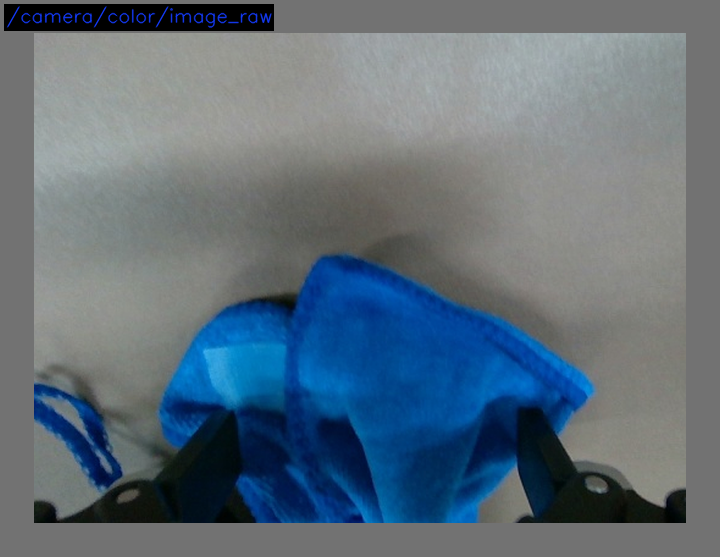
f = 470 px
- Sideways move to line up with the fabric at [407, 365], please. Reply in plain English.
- Taken left-right from the claw, the fabric at [407, 365] is located 1.0 cm right.
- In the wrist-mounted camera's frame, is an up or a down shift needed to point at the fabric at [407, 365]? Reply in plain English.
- Going by the hand-eye camera, the hand must shift toward the fabric at [407, 365] up.
